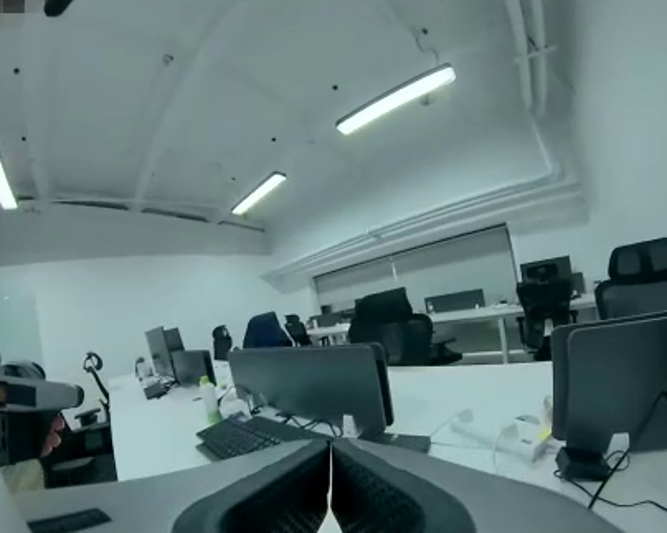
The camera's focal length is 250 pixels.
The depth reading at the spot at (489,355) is two hundred eighty-eight centimetres.
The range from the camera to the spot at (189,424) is seventy-seven centimetres.
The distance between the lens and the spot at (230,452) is forty-nine centimetres.
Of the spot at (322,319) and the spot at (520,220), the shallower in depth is the spot at (520,220).
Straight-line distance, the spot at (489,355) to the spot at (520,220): one hundred eighty-two centimetres.
